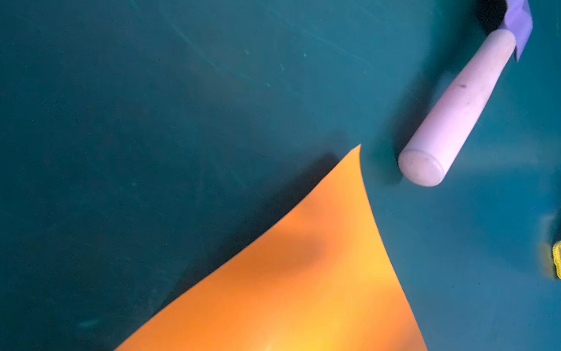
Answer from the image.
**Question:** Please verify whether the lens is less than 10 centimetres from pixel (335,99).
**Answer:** nope

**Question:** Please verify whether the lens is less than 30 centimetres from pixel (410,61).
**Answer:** yep

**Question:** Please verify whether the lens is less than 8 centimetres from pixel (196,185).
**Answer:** nope

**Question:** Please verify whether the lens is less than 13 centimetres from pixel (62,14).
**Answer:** yep

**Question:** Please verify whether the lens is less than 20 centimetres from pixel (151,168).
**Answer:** yep

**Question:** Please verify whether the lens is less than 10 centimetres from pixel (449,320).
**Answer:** nope

